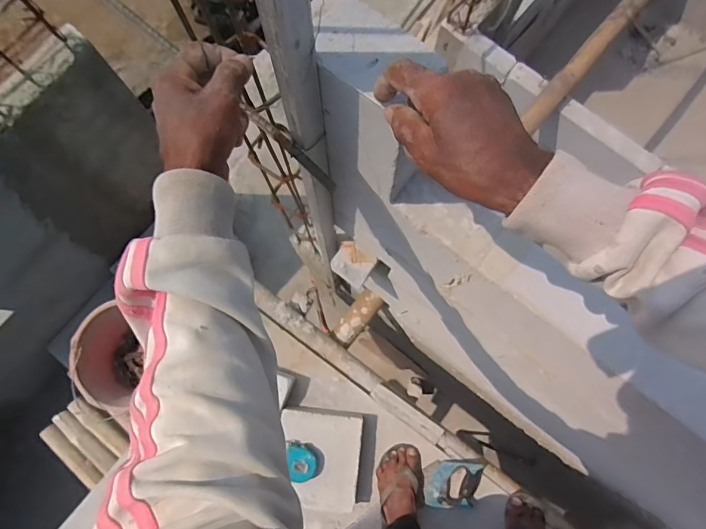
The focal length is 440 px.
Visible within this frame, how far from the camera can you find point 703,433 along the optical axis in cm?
51.2

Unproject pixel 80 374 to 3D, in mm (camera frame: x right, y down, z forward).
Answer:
(-647, 261, 1047)

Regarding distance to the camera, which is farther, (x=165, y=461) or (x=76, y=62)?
(x=76, y=62)

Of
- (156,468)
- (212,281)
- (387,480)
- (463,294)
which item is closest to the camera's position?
(156,468)

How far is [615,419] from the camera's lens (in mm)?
697

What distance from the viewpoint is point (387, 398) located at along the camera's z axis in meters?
1.187

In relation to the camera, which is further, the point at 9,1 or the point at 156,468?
the point at 9,1

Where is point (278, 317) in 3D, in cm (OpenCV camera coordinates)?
(-20.6, 14.6, 122.4)

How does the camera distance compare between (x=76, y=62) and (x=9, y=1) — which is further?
(x=76, y=62)

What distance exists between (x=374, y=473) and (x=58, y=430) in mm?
1148

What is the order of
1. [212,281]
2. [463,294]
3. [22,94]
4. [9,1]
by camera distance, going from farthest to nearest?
1. [22,94]
2. [9,1]
3. [463,294]
4. [212,281]

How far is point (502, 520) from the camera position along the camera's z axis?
113.3 cm

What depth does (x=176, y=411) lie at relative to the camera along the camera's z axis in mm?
270

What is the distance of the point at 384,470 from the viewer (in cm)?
112.3

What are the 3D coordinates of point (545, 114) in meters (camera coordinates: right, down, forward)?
(0.645, -0.502, 1.475)

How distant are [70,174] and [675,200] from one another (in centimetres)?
222.4

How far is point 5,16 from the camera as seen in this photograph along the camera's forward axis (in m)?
1.366

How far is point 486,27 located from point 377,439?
146.5 cm

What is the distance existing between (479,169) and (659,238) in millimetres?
114

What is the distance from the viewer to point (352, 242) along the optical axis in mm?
896

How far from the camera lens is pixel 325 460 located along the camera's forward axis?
1070 millimetres

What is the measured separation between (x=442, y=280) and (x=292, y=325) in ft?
2.011

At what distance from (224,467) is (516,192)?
253mm
